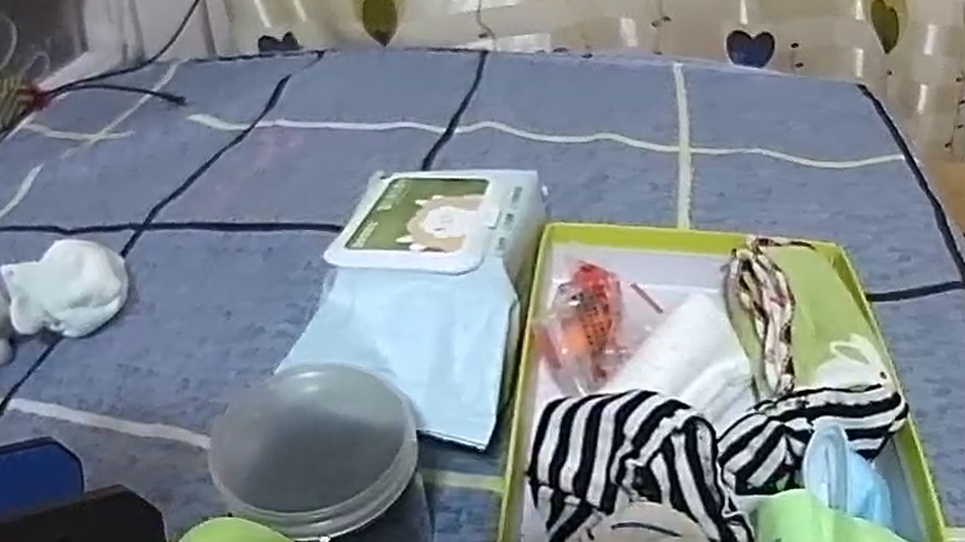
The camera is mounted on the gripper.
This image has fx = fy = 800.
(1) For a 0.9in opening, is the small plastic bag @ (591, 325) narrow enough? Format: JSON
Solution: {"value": false}
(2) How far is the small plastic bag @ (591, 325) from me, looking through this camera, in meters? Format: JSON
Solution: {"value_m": 0.331}
